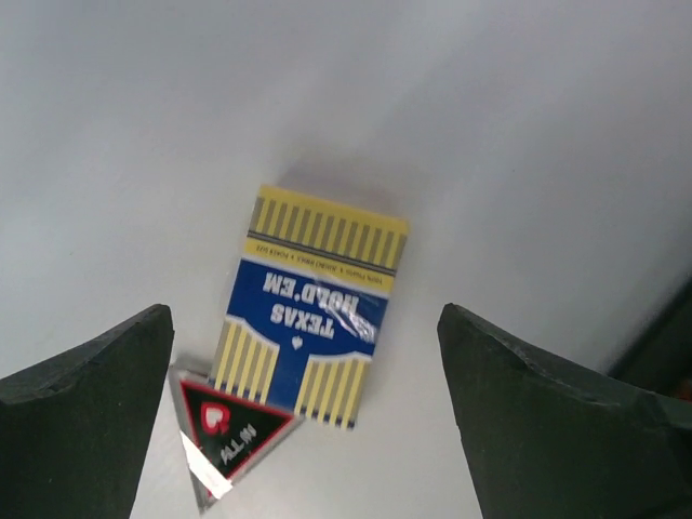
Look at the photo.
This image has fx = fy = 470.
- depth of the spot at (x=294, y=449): 21.7 centimeters
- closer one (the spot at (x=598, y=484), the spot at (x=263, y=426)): the spot at (x=598, y=484)
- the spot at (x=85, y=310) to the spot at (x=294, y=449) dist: 12.2 centimeters
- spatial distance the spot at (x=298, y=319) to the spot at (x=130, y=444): 9.6 centimeters
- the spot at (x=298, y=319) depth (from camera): 19.7 centimeters
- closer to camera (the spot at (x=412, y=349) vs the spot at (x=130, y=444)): the spot at (x=130, y=444)
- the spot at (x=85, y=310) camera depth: 22.0 centimeters
